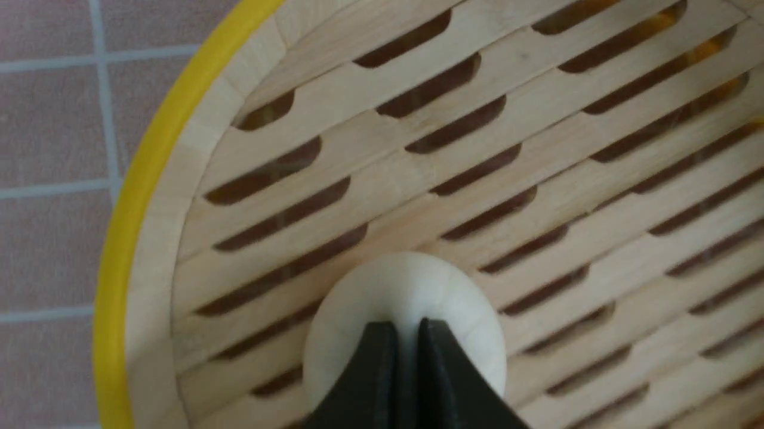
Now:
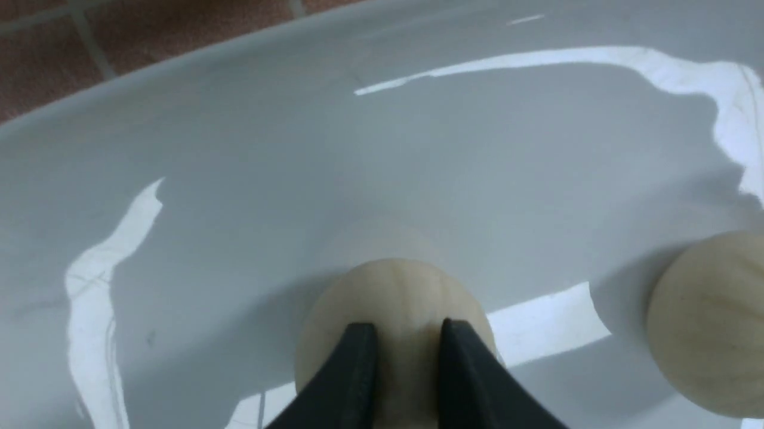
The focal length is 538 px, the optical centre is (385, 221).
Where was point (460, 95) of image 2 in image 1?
out of view
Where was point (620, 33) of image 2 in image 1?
out of view
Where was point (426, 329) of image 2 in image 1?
moved
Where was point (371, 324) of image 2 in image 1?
on the gripper
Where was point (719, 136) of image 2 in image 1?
out of view
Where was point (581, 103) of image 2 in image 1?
out of view
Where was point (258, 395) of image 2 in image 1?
out of view
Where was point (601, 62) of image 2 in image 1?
out of view
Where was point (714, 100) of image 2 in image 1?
out of view
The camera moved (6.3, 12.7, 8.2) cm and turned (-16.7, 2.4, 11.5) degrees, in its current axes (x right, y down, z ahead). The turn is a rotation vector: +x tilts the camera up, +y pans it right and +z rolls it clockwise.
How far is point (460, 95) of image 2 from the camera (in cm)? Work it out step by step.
Same point in image 1: out of view, so can't triangulate
Depth ≈ 14.4 cm
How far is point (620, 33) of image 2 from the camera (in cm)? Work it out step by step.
Same point in image 1: out of view, so can't triangulate
Depth ≈ 14.2 cm
